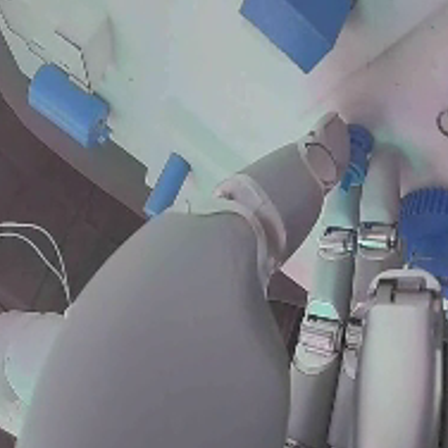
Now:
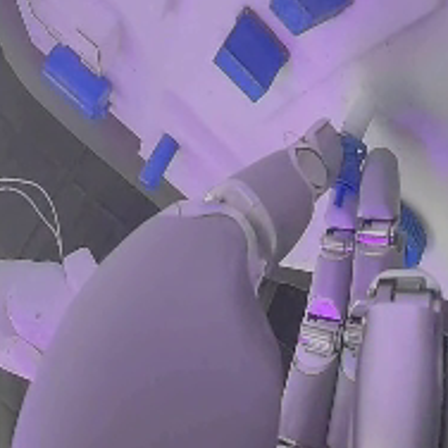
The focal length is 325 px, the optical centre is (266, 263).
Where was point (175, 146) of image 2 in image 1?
[185, 167]
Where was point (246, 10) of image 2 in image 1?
out of view
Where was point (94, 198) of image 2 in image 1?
[105, 237]
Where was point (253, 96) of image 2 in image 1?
[306, 62]
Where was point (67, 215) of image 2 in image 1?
[78, 256]
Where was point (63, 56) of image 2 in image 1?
[49, 75]
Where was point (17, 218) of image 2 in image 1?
[29, 262]
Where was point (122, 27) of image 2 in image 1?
[110, 21]
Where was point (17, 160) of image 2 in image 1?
[26, 204]
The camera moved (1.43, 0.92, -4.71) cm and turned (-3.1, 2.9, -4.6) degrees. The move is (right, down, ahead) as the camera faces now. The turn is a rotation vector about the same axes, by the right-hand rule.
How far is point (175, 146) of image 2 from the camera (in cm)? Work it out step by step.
Match in image 1: (185, 167)
Lens distortion: too large to triangulate
Depth by eye ~ 23.6 cm
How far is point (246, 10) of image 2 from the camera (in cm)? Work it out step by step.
Match in image 1: out of view, so can't triangulate
Depth by eye ~ 10.4 cm
